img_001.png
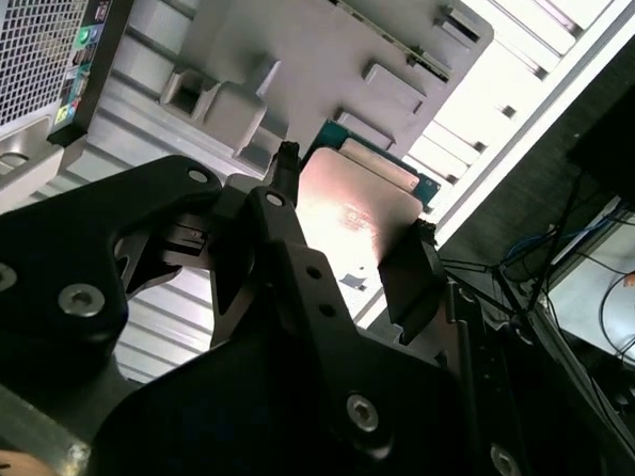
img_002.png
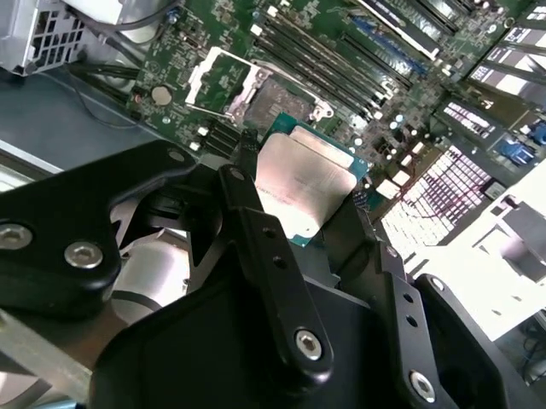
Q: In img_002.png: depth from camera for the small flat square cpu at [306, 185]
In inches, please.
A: 5.7 inches
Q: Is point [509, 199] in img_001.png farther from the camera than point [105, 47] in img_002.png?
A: Yes
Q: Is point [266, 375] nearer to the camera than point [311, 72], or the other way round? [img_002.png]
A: Point [266, 375]
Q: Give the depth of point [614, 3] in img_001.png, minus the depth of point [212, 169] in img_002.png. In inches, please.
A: 8.7 inches
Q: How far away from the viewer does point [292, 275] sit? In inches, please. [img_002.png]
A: 3.0 inches
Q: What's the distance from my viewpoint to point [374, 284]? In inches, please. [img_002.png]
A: 4.0 inches
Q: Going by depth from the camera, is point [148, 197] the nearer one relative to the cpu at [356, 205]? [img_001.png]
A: Yes
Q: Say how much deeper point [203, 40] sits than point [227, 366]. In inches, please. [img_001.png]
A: 11.1 inches
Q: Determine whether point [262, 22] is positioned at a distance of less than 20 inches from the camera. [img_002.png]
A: Yes
